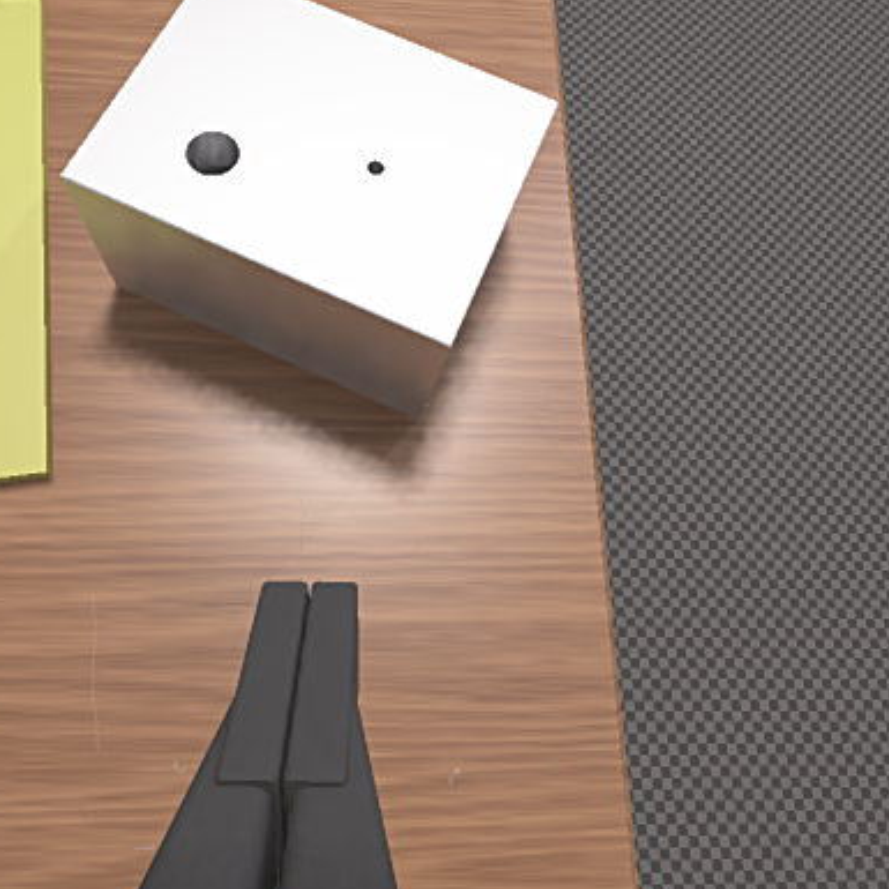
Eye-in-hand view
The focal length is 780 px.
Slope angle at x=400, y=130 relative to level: 0 deg
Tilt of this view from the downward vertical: 18 deg
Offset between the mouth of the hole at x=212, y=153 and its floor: 13 mm
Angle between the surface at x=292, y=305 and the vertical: 0 deg
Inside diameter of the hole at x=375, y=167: 4 mm
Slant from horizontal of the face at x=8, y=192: 0 deg
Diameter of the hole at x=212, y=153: 12 mm
